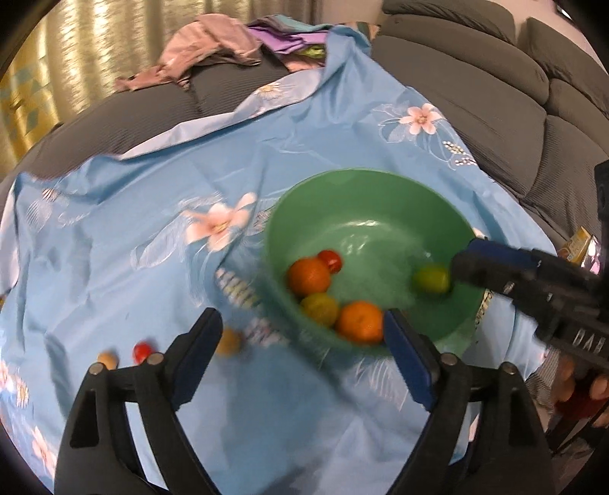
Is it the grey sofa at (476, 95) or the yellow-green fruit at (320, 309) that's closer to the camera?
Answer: yellow-green fruit
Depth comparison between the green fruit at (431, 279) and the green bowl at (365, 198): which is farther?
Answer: green bowl
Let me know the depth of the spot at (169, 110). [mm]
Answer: 397
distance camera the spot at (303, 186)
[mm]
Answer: 234
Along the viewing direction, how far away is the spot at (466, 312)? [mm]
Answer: 146
